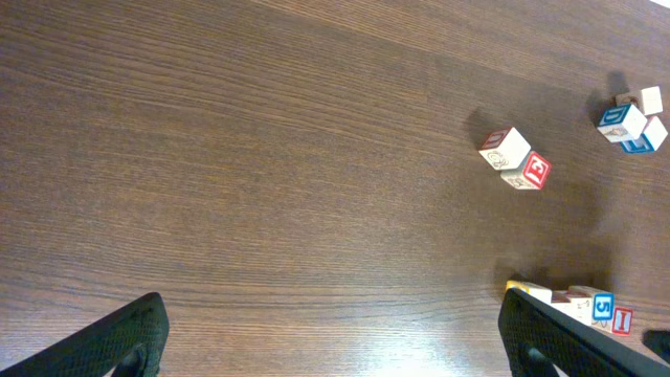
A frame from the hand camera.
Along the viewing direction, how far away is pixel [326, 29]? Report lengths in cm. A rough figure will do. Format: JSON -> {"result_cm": 32}
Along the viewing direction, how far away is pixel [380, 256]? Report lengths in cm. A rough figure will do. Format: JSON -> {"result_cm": 33}
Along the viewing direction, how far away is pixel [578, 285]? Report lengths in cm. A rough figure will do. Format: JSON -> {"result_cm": 40}
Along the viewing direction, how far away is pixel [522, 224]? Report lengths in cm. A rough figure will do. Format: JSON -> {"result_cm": 38}
